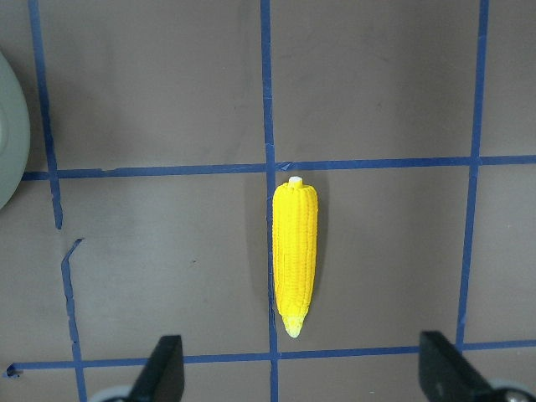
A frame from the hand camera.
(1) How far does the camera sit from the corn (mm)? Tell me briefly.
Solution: In camera coordinates, the corn has a depth of 405 mm.
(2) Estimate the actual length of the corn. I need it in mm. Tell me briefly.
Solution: In the real world, the longest dimension of the corn is about 189 mm.
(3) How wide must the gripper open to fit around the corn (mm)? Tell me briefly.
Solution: The estimated width of the corn is 46 mm.
